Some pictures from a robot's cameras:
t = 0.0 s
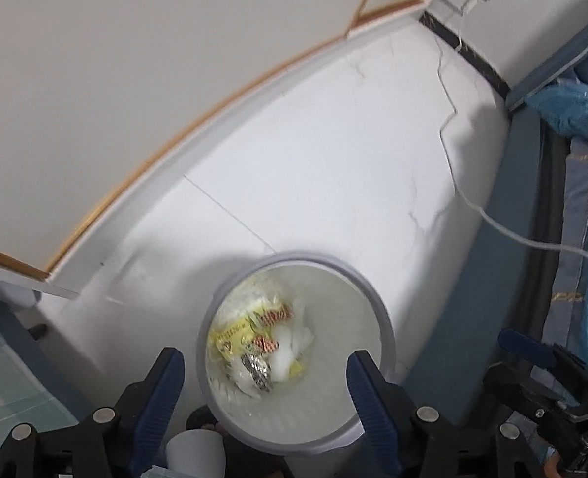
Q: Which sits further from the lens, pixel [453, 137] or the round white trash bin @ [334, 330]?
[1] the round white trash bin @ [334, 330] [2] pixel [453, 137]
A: 2
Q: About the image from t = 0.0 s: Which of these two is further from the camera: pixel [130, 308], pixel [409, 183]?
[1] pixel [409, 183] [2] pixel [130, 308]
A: 1
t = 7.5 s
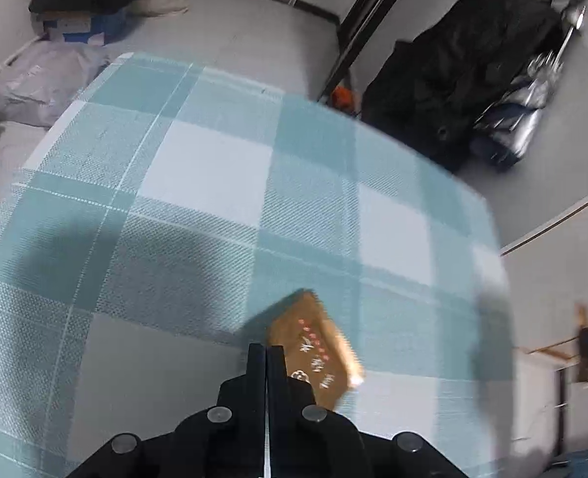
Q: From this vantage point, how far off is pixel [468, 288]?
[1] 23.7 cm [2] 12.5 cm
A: 1
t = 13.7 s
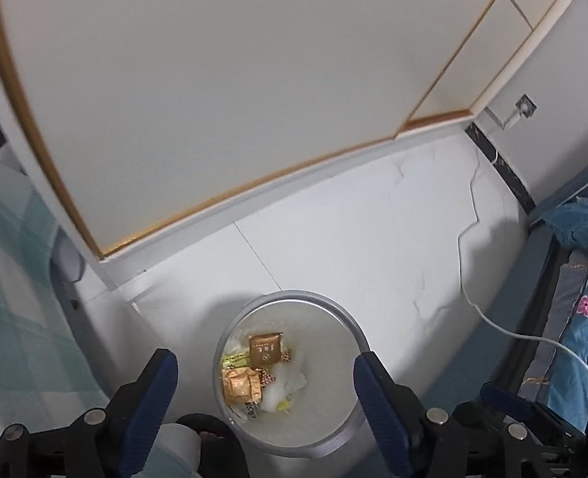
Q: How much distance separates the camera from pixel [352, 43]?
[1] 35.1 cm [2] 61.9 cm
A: 1
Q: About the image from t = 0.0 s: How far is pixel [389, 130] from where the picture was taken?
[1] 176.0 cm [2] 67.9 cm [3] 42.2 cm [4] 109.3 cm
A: 2
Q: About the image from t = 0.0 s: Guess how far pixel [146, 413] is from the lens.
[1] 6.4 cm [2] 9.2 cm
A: 1
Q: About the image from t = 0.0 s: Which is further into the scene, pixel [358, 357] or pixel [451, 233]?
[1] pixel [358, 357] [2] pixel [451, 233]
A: 2
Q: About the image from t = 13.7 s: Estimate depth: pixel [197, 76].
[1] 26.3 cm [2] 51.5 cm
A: 1
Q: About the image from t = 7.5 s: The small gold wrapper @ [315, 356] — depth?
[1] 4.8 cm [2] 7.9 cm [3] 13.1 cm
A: 3
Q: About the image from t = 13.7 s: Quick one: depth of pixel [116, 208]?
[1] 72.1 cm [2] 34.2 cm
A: 2
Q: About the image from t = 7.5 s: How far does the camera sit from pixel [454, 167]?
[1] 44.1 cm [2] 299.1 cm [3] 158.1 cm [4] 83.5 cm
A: 1
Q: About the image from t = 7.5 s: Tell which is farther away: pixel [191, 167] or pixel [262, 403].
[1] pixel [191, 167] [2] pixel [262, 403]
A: 1
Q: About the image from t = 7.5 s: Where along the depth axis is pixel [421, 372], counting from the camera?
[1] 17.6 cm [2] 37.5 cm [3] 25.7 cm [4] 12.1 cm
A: 1
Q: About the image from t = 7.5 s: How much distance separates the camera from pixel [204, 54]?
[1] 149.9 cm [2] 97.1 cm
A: 2
